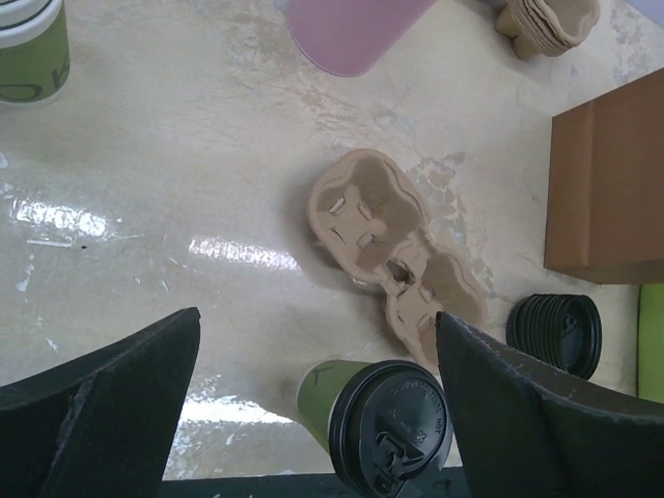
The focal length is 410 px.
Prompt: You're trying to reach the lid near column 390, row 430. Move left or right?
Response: right

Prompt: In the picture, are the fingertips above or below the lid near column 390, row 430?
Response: above

